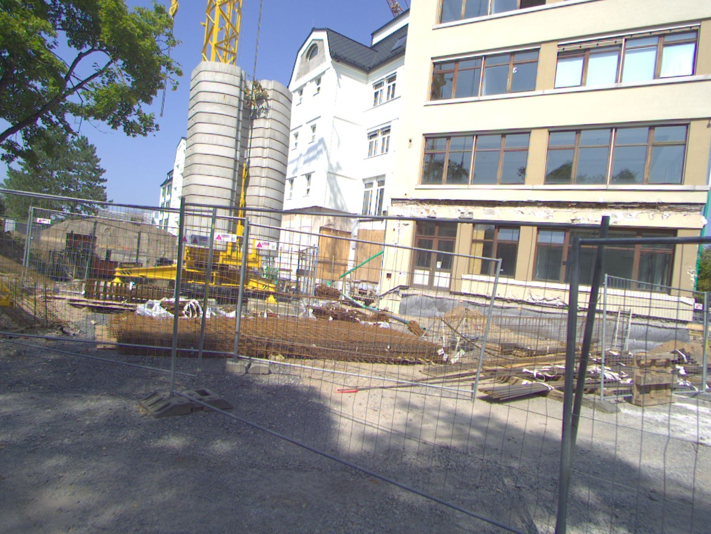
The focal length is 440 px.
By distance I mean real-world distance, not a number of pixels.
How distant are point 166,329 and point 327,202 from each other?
28.0 metres

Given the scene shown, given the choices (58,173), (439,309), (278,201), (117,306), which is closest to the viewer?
(117,306)

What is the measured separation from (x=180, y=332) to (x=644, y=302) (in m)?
18.5

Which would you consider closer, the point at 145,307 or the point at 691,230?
the point at 145,307

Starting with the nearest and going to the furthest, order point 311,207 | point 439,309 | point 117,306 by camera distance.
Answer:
point 117,306
point 439,309
point 311,207

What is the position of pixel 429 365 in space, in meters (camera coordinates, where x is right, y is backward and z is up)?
(1.42, -8.56, -1.84)

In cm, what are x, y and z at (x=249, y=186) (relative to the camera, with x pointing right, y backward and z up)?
(-321, -1316, 233)

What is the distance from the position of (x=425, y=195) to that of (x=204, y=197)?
13.3 metres

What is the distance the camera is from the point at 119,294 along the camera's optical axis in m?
10.1

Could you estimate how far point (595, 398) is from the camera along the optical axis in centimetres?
689

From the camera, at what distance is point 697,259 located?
58.1ft

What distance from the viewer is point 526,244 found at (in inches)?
809

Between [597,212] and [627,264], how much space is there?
1222 cm

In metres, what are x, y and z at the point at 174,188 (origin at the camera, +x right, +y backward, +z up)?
(-32.18, -77.02, 13.33)

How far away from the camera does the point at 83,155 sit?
63118 millimetres

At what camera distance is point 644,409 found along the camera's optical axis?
7103 mm

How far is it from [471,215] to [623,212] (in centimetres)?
622

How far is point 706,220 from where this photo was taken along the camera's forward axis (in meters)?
17.9

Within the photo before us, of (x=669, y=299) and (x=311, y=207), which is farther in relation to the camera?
(x=311, y=207)

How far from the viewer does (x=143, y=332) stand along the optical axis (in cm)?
666

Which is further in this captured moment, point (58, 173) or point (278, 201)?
point (58, 173)

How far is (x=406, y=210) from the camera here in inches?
915

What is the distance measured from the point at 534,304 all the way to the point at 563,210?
420 centimetres
